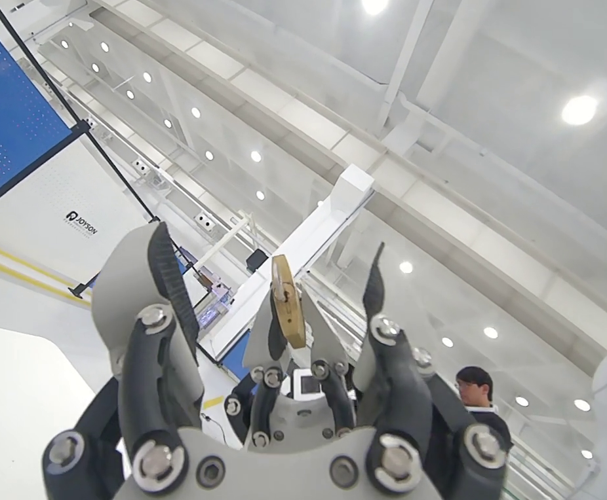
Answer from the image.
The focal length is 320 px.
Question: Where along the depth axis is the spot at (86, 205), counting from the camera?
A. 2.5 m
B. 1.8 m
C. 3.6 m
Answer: A

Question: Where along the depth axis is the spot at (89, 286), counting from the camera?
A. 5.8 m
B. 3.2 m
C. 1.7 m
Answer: B

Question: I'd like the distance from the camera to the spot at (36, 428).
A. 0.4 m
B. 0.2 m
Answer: A

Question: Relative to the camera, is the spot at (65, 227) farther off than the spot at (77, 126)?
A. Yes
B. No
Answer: A

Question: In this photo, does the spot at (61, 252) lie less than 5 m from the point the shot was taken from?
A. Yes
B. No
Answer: A

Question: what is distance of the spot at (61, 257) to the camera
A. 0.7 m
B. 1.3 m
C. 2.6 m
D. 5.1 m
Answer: C

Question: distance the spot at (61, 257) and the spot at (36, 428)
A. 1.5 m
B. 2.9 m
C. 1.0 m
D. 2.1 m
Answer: B

